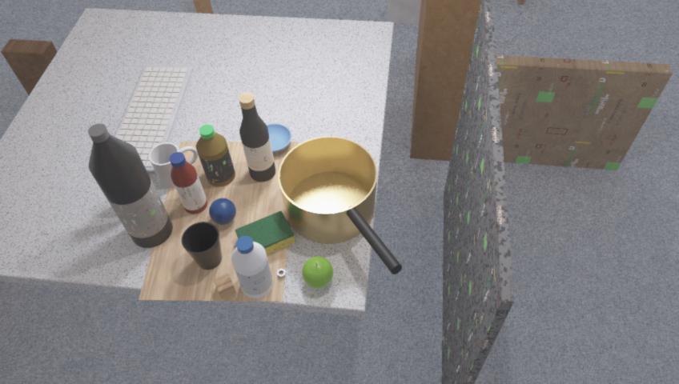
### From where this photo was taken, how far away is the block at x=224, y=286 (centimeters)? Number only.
107.4

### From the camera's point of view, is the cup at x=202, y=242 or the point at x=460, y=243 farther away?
point at x=460, y=243

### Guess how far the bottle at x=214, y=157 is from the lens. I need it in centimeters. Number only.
118.0

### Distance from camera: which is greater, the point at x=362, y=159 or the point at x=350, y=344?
point at x=350, y=344

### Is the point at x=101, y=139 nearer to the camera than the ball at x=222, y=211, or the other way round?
point at x=101, y=139

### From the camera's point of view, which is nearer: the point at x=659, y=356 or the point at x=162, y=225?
point at x=162, y=225

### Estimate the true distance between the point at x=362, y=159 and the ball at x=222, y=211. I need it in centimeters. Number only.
31.3

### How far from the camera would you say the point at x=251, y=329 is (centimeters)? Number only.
190.2

